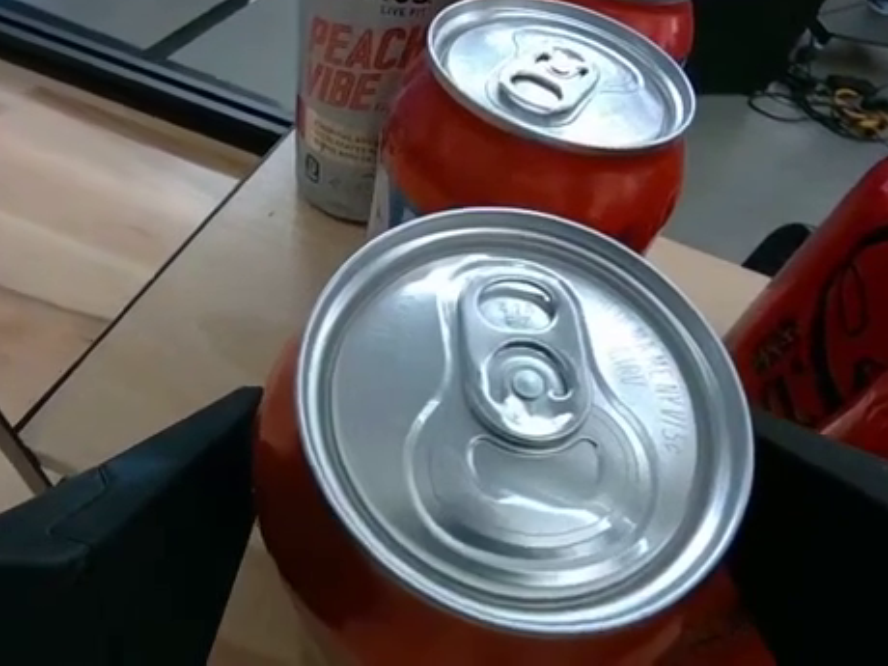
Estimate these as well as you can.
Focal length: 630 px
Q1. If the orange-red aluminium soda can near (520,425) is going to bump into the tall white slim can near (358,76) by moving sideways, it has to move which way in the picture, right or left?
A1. left

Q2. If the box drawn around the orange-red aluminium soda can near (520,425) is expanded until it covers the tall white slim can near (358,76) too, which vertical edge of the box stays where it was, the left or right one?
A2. right

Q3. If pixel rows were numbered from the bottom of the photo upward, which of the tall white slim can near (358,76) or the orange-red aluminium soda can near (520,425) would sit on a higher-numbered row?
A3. the tall white slim can

